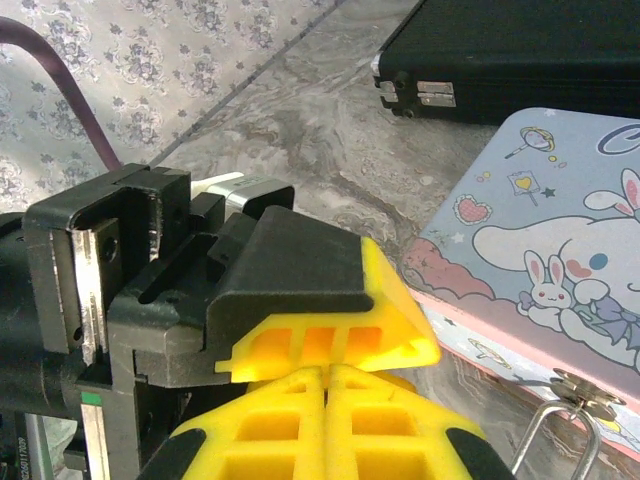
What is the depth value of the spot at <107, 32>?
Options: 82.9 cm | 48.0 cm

48.0 cm

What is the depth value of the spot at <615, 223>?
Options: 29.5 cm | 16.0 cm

16.0 cm

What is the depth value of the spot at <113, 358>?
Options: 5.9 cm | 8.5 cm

8.5 cm

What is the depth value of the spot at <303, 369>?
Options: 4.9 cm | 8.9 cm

8.9 cm

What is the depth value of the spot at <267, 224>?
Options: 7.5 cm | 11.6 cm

11.6 cm

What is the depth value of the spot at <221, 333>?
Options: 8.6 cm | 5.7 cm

8.6 cm

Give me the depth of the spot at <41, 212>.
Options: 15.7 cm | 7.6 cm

7.6 cm

